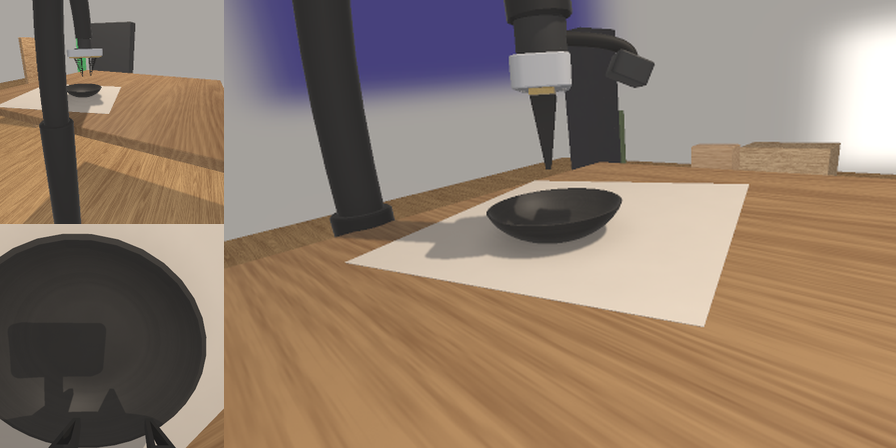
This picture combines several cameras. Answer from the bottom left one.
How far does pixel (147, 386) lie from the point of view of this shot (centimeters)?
19.2 cm.
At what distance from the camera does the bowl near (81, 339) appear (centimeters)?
18.3 cm.
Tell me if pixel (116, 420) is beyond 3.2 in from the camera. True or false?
True.
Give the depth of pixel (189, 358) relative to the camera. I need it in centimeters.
16.3 cm.
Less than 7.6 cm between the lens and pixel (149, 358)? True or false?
False.
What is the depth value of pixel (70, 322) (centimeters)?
17.6 cm.
